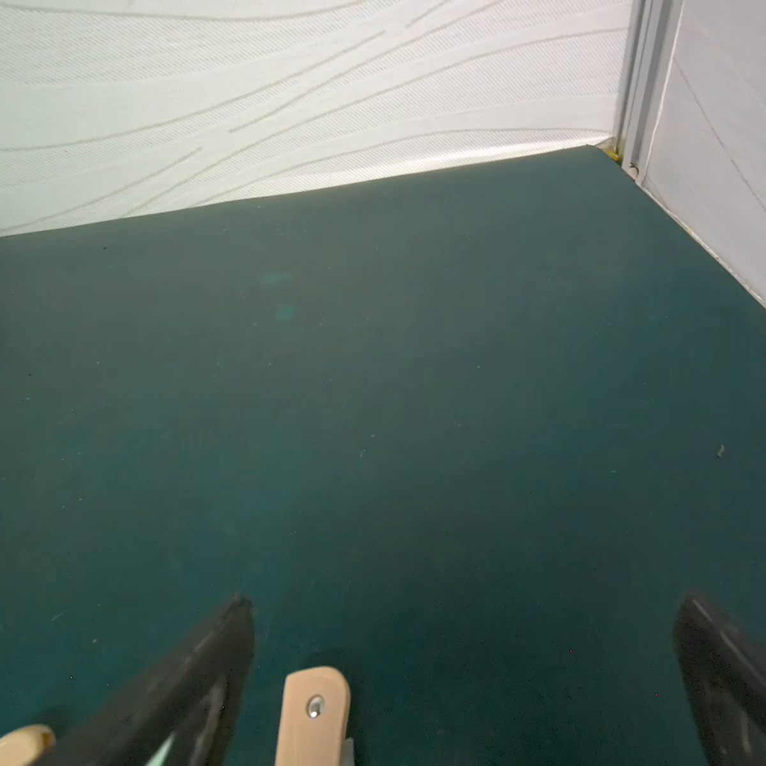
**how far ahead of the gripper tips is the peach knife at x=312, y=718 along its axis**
Estimated 19 millimetres.

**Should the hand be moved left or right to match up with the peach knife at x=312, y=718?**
For the peach knife at x=312, y=718, it's left.

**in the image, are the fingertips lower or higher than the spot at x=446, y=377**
In the image, the fingertips appear lower than the spot at x=446, y=377.

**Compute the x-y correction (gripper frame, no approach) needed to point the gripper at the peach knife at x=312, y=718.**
It's 46 millimetres to the left and 72 millimetres down in the gripper's frame.

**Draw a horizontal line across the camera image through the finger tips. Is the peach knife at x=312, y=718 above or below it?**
In the camera image, the peach knife at x=312, y=718 is below the finger tips.

